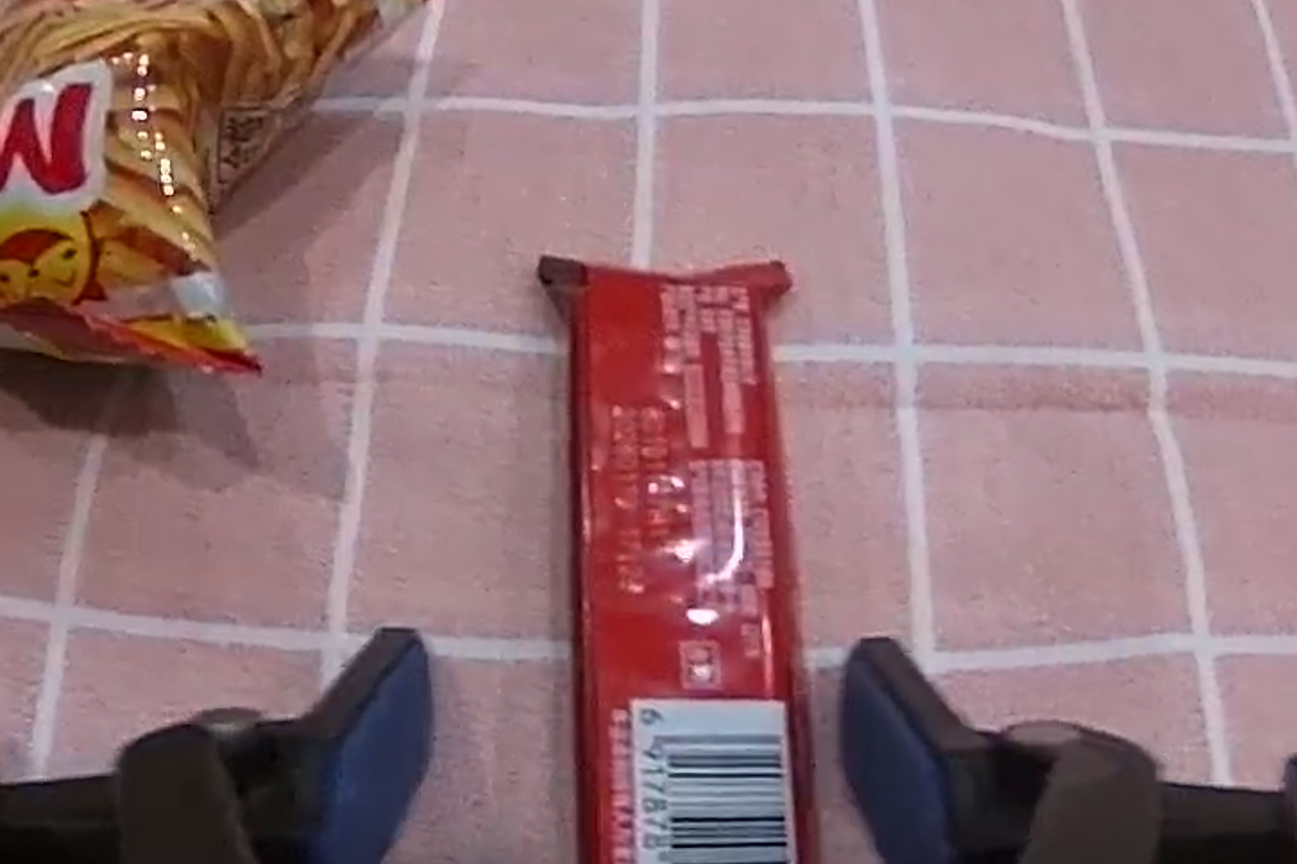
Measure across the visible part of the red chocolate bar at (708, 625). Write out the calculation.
Real span ≈ 2.7 cm
Edge pixels: (572, 632), (796, 621)
Span in the image = sqrt((796 - 572)^2 + (632 - 621)^2) = 224 px
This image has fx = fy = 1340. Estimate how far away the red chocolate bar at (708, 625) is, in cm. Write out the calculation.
Distance from the camera = focal length * real span / span in the image = 1340 * 2.7 / 224 = 16.2 cm
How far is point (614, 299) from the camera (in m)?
0.181
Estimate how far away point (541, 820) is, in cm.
15.7
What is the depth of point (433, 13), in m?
0.229
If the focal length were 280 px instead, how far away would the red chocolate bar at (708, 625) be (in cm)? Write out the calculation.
Distance from the camera = focal length * real span / span in the image = 280 * 2.7 / 224 = 3.4 cm
